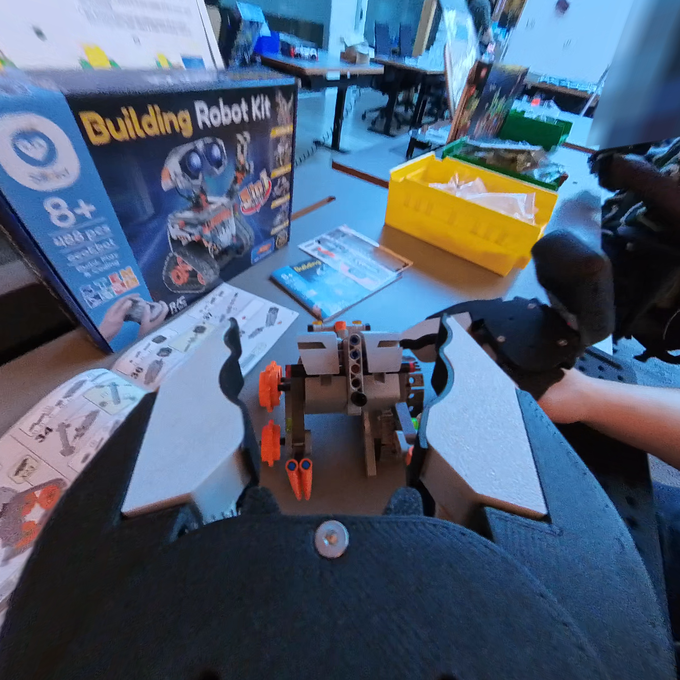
Input: How far away does the surface at (674, 223) sit from the point where this was shot?
Output: 73.5 cm
Input: I'd like to know which is nearer the camera: the surface at (630, 262) or the surface at (136, 235).
Output: The surface at (136, 235)
Input: Between the surface at (429, 179) and the surface at (630, 262), how far is it?
Output: 70.2 cm
Input: What distance separates the surface at (429, 179) from the camera?
Output: 68.0 cm
Input: Straight-line distance, the surface at (366, 361) to the surface at (136, 235)?
Output: 25.6 cm
